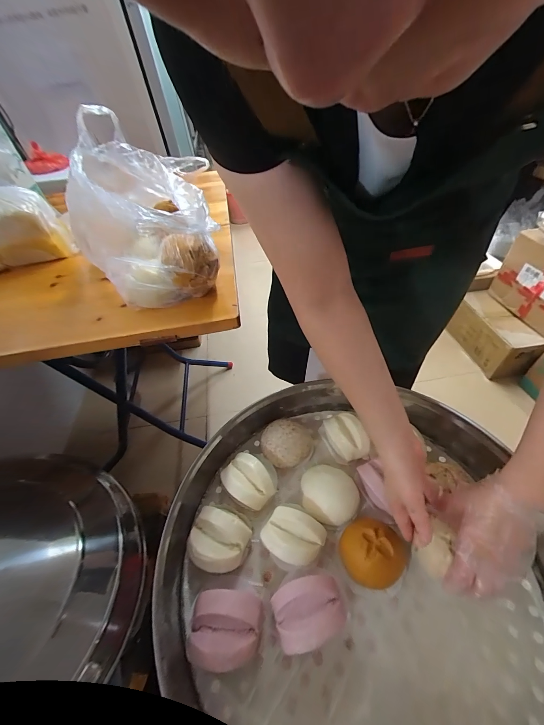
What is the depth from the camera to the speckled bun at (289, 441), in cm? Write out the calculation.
Edges: (259, 444), (313, 444)
Real size parallel to the image plane ≈ 9.8 cm
Size in pixels = 313 − 259 = 54 px
Focal length ≈ 290 px
Distance from the camera = focal length × real size ÷ size in pixels = 290 × 9.8 ÷ 54 = 52.6 cm
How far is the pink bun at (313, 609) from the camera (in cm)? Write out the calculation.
Edges: (300, 577), (319, 648)
Real size parallel to the image plane ≈ 9.4 cm
Size in pixels = √((319 − 300)² + (648 − 577)²) = 73 px
Distance from the camera = focal length × real size ÷ size in pixels = 290 × 9.4 ÷ 73 = 37.3 cm
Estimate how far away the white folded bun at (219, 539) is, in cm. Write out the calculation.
Edges: (229, 511), (205, 571)
Real size parallel to the image plane ≈ 9.5 cm
Size in pixels = √((229 − 205)² + (571 − 511)²) = 65 px
Distance from the camera = focal length × real size ÷ size in pixels = 290 × 9.5 ÷ 65 = 42.4 cm
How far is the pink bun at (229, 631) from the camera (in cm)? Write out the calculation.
Edges: (224, 588), (224, 673)
Real size parallel to the image plane ≈ 10.3 cm
Size in pixels = 673 − 588 = 85 px
Distance from the camera = focal length × real size ÷ size in pixels = 290 × 10.3 ÷ 85 = 35.1 cm
